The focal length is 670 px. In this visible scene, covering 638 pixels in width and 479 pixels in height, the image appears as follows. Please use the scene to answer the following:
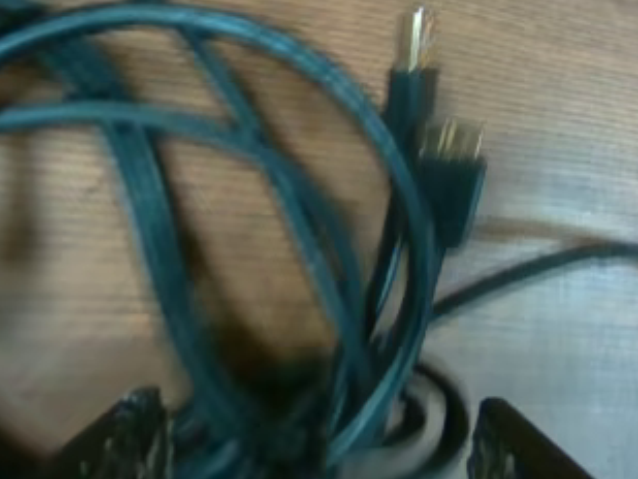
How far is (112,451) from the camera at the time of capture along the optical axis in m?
0.075

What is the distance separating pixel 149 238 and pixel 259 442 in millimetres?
55

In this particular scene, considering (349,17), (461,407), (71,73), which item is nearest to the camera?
(71,73)

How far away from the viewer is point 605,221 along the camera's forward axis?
19.5 centimetres

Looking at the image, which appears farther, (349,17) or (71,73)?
(349,17)

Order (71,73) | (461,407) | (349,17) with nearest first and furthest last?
(71,73) → (349,17) → (461,407)

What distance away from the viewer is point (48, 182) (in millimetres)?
151

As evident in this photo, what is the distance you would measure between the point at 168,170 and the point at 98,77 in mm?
26

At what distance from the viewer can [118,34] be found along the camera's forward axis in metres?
0.152

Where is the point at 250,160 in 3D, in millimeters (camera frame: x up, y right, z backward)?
(20, -17, -163)

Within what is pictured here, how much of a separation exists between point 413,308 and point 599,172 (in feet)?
0.256

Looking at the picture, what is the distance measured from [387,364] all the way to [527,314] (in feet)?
0.171

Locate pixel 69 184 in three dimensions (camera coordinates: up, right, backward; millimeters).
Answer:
(13, -57, -152)

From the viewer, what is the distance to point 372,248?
0.572 feet

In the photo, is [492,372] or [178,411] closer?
[178,411]

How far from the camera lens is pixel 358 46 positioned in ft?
0.551

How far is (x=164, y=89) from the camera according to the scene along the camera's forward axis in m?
0.156

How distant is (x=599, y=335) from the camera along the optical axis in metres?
0.199

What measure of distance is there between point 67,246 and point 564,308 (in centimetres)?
13.6

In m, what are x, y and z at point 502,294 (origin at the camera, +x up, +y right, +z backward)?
(-0.015, 0.051, -0.188)

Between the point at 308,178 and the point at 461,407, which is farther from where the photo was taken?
the point at 461,407

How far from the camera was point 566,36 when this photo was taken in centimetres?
18.5

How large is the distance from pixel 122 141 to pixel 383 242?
6.8cm
